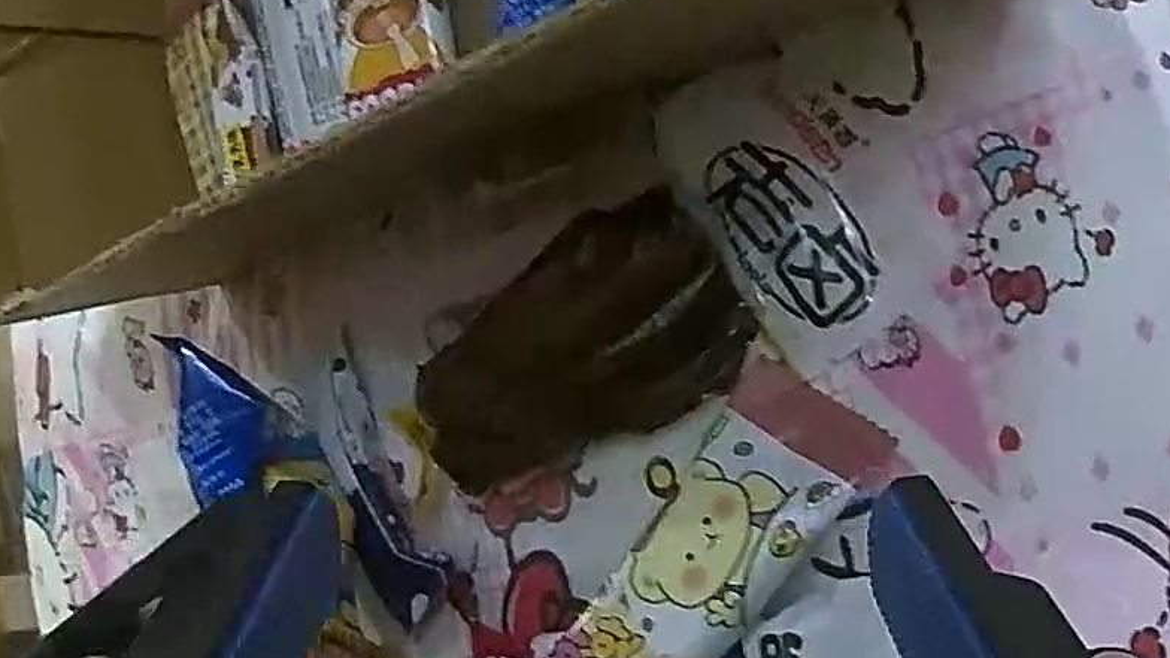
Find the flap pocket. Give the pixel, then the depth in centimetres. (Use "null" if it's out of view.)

null

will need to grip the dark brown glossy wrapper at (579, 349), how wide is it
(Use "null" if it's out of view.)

I'd estimate 4.5 cm.

